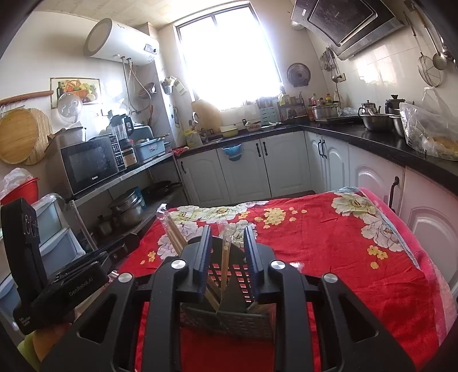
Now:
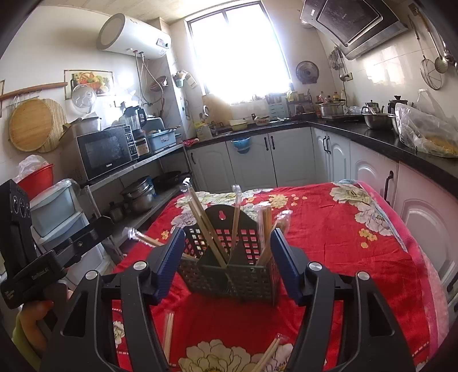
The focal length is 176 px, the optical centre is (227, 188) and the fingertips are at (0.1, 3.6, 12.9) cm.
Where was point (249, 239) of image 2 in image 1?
[243, 274]
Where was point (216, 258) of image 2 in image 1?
[205, 296]
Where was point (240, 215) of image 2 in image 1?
[231, 249]
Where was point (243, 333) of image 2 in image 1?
out of view
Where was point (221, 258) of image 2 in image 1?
[211, 296]
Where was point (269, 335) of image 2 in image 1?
out of view
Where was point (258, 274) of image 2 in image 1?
[256, 321]
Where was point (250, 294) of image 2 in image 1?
[246, 333]
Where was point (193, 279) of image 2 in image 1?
[181, 315]
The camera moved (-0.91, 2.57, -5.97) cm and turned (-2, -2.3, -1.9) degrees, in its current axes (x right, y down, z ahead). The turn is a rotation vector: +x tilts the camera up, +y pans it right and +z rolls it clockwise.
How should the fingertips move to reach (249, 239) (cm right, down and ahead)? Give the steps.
In image 1: (243, 274)
Lens distortion: too large to triangulate
Depth by eye ≈ 28.2 cm
Right of the camera ≈ 3.6 cm
Down from the camera ≈ 8.6 cm
Offset = (right, down, depth) - fingertips = (3.6, 8.6, 28.2) - (0.1, 3.6, 12.9) = (3.5, 5.0, 15.3) cm
If I closed now, would that point be between the fingertips? no
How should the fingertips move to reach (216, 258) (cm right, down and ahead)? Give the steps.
In image 1: (205, 296)
Lens distortion: too large to triangulate
Depth by eye ≈ 28.1 cm
Right of the camera ≈ -1.9 cm
Down from the camera ≈ 12.0 cm
Offset = (right, down, depth) - fingertips = (-1.9, 12.0, 28.1) - (0.1, 3.6, 12.9) = (-2.0, 8.4, 15.2) cm
If I closed now, would that point be between the fingertips? no
